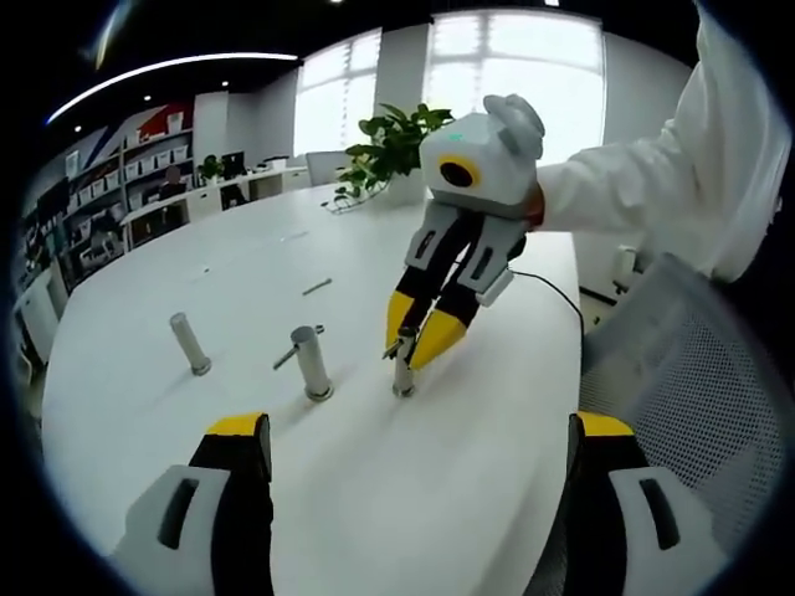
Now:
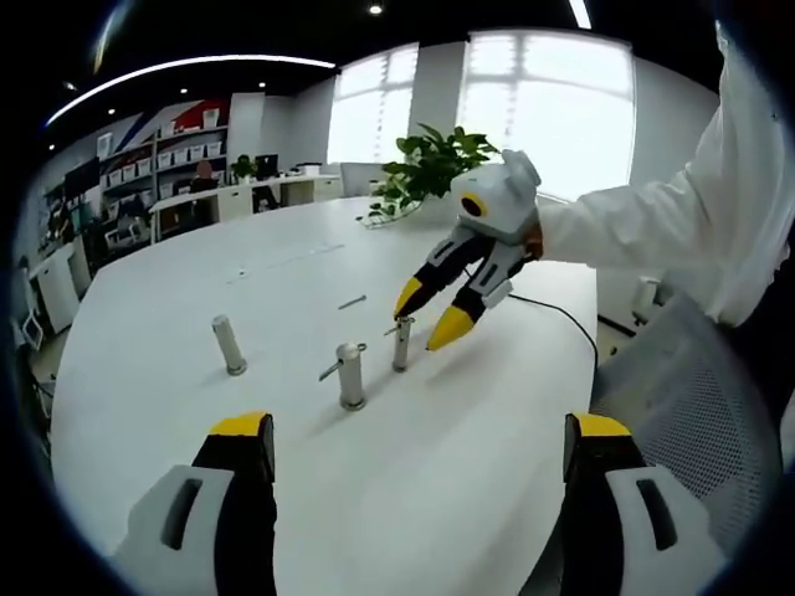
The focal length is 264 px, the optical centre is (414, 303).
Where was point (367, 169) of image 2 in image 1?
[333, 157]
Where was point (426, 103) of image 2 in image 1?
[391, 87]
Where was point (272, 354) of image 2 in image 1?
[236, 349]
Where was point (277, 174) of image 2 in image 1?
[244, 171]
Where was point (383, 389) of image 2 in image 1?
[350, 376]
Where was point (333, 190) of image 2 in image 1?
[301, 181]
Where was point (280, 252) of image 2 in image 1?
[245, 245]
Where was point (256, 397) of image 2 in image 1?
[224, 395]
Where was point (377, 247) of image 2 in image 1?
[343, 231]
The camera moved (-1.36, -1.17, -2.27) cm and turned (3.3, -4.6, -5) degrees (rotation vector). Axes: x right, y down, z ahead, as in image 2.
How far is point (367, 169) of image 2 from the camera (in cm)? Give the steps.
Match in image 1: (333, 157)
Lens distortion: too large to triangulate
Depth ≈ 162.1 cm
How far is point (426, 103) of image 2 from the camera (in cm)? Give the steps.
Match in image 1: (391, 87)
Lens distortion: too large to triangulate
Depth ≈ 228.3 cm
